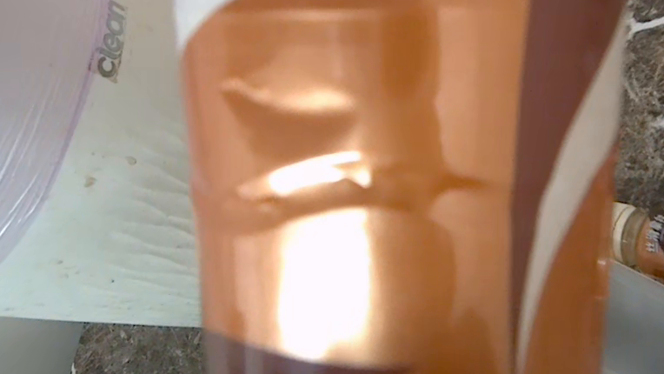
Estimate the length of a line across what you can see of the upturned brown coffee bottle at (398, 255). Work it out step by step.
True size ~ 4.5 cm
Endpoints: (197, 255), (609, 255)
Size in the image = 609 - 197 = 412 px
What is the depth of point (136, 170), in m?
0.351
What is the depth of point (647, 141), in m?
0.377
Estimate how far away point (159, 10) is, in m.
0.394
